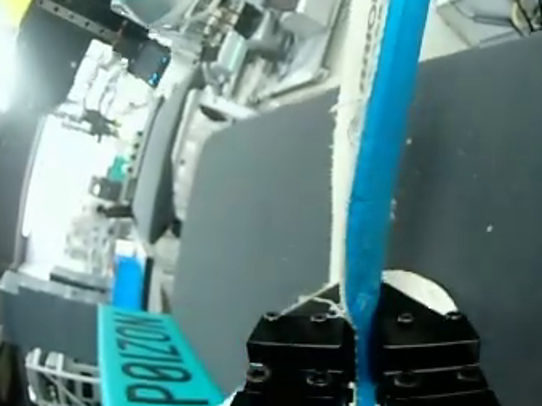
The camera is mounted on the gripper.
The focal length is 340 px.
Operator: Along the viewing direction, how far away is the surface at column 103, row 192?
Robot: About 4.634 metres
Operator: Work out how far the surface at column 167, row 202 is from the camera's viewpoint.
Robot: About 1.247 metres
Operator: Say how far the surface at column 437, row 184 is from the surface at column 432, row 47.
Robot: About 1.200 metres
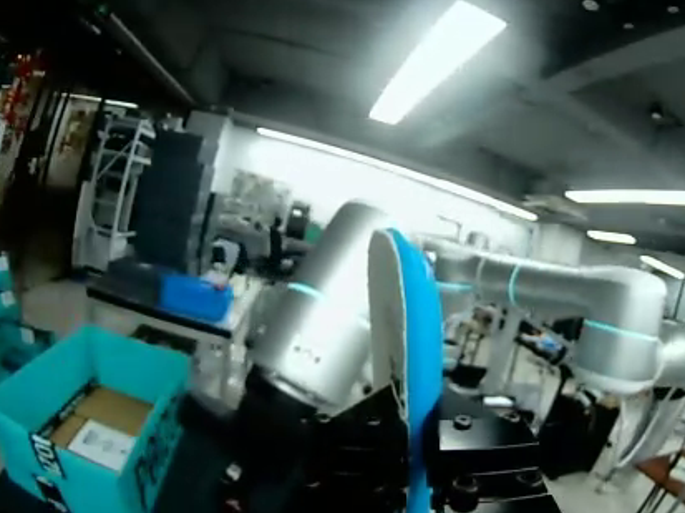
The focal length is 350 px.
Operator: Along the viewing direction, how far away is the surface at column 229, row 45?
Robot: About 3.677 metres
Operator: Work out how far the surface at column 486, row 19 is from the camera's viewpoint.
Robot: About 1.279 metres
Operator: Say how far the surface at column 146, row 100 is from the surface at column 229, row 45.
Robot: About 1.813 metres
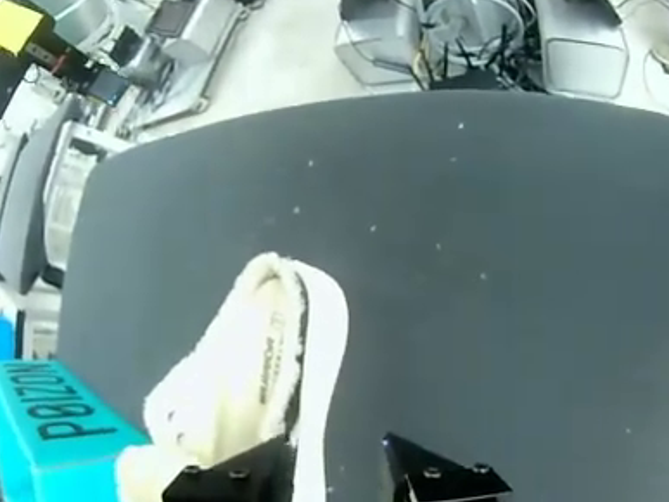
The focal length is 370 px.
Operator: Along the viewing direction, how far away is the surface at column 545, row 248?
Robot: About 0.199 metres
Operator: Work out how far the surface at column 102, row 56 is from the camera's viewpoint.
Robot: About 2.429 metres
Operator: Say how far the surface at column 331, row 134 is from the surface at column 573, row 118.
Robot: About 0.191 metres
